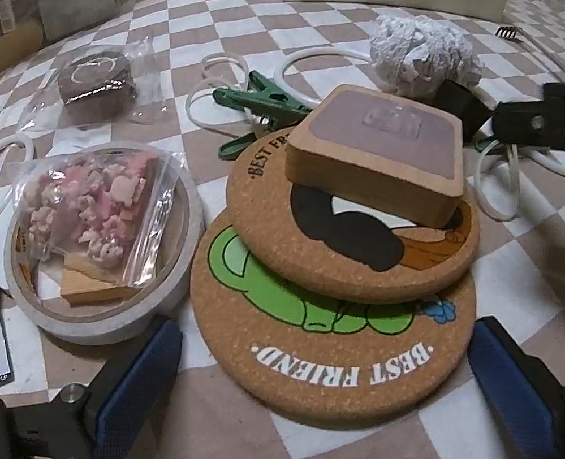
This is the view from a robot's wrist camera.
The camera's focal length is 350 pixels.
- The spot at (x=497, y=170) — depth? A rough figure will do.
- 0.15 m.
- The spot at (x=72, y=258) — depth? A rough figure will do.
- 0.11 m.
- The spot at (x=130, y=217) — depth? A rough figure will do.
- 0.12 m.
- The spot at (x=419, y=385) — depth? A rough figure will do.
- 0.09 m.
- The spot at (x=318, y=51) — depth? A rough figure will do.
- 0.22 m.
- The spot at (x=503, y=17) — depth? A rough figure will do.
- 0.31 m.
